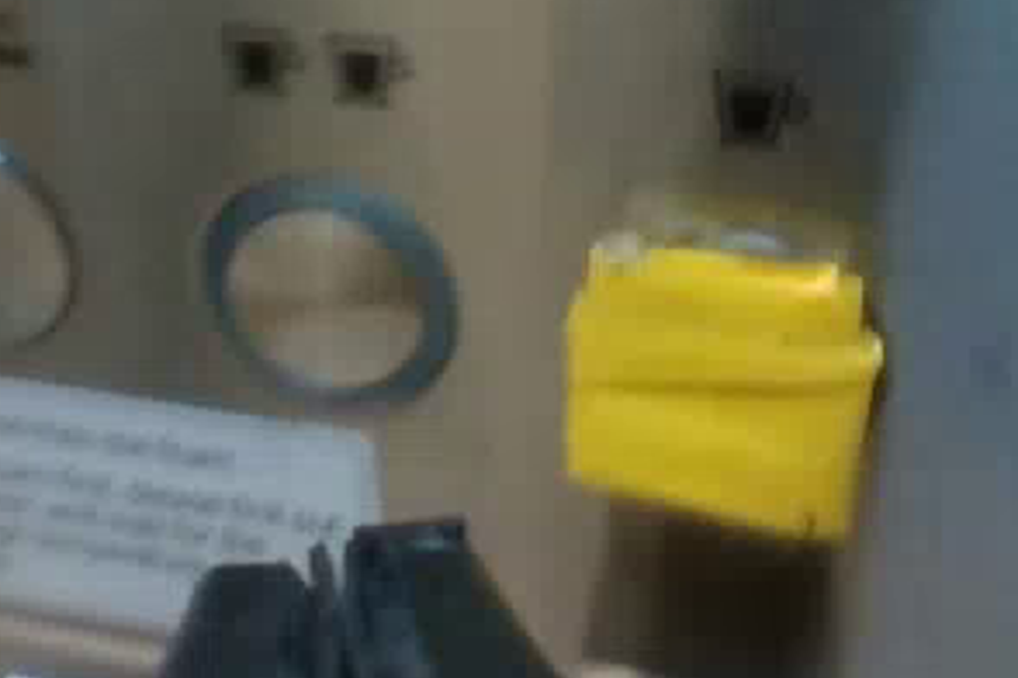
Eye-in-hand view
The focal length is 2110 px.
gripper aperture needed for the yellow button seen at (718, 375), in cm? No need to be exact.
2 cm
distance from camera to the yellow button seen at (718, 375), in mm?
147 mm
